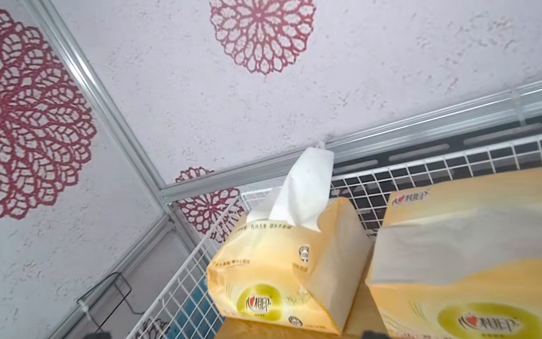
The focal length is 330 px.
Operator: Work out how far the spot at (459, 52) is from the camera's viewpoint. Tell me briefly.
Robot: Depth: 16.9 inches.
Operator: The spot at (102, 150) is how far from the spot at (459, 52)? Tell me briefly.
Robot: approx 26.5 inches
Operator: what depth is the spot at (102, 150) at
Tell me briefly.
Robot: 28.0 inches from the camera.
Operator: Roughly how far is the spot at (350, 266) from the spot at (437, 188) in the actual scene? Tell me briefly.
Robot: approx 3.4 inches
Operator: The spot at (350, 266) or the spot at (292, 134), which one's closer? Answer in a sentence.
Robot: That's the spot at (350, 266).
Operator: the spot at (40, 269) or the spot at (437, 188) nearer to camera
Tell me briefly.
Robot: The spot at (437, 188), it seems.
